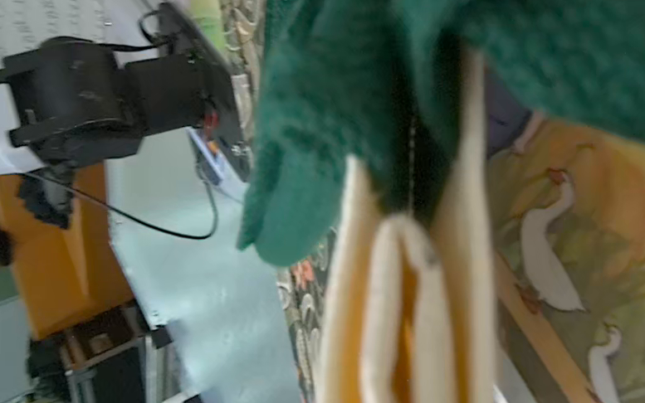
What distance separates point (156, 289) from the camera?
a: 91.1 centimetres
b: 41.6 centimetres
a
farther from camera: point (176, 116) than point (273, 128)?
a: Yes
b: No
a
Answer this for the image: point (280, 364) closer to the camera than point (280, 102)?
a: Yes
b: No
b
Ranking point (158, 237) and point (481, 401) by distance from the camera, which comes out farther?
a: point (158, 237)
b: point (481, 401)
a
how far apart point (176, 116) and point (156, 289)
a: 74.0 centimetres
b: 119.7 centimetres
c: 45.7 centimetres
c
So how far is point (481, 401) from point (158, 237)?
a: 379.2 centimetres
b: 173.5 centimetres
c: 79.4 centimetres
c
